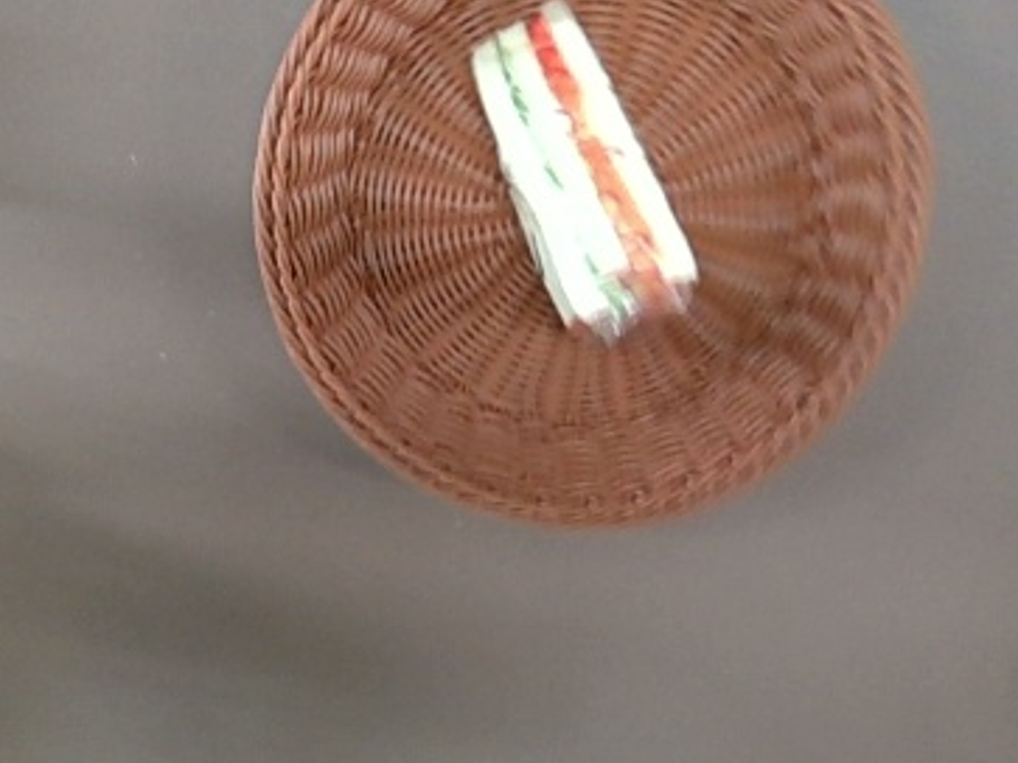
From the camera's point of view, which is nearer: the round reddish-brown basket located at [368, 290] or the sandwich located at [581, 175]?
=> the sandwich
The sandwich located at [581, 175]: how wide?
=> 5.5cm
